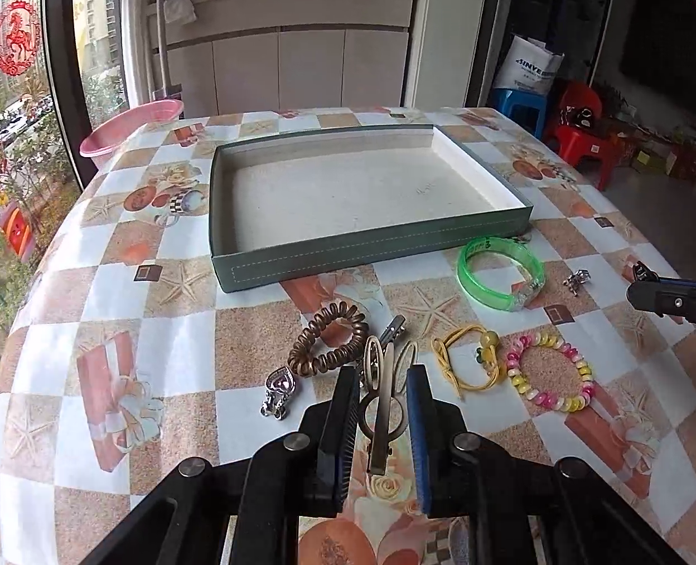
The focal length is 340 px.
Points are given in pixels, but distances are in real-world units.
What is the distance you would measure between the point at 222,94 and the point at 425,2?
96.1 centimetres

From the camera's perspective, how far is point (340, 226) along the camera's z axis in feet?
1.010

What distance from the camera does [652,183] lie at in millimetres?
1858

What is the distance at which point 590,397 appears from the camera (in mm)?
187

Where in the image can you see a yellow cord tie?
[465,357]

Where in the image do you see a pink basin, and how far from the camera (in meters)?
(128,126), 0.984 meters

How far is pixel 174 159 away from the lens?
0.407m

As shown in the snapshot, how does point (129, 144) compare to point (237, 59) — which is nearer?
point (129, 144)

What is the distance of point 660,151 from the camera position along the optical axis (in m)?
1.935

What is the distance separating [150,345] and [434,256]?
0.238m

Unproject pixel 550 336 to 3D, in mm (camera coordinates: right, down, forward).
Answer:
(153, 41, 228)

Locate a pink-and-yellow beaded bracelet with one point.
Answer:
(550, 371)

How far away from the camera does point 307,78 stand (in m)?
1.342

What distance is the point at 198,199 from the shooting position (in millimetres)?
346

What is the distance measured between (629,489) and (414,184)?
352 millimetres

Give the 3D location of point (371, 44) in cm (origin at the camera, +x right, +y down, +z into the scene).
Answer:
(7.4, -104.8, 125.4)

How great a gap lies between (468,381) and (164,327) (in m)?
0.216

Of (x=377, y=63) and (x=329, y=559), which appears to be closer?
(x=329, y=559)

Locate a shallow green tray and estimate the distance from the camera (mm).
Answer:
(368, 247), 265 mm

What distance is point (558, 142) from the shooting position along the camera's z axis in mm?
1571

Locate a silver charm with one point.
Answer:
(282, 394)

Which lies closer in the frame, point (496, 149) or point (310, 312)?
point (310, 312)

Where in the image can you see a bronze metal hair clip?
(380, 407)
